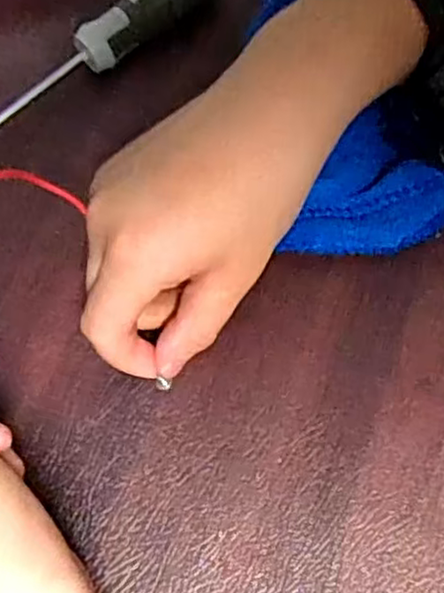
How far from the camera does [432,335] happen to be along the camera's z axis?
11.37 inches

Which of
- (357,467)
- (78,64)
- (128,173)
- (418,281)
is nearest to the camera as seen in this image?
(128,173)

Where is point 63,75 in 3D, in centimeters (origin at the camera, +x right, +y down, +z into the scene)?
(-7.9, -11.1, 33.4)

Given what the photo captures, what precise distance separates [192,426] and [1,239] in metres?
0.119

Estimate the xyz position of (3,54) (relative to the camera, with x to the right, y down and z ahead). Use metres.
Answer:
(-0.118, -0.130, 0.358)

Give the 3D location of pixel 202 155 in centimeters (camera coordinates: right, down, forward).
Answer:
(-0.7, -4.9, 23.0)

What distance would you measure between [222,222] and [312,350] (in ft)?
0.277

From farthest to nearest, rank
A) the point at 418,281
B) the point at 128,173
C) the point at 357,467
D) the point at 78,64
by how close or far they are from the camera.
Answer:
the point at 78,64, the point at 418,281, the point at 357,467, the point at 128,173

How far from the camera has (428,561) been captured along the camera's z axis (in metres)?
0.255

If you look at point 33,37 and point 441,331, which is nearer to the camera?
point 441,331

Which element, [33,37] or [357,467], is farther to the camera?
[33,37]

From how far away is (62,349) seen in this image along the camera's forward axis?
0.286 m

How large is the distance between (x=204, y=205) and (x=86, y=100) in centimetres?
14.4

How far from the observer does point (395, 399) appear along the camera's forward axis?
27.9cm

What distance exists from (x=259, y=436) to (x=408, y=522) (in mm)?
66

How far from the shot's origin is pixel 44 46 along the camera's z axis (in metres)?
0.364

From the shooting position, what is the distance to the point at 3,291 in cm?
29.4

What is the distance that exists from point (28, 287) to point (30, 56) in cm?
14.4

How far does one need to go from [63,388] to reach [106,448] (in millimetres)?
32

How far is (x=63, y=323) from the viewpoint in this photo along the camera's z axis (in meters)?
0.290

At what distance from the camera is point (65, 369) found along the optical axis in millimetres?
284

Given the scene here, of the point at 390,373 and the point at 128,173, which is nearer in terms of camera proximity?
the point at 128,173

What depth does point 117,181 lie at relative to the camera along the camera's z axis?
240 millimetres
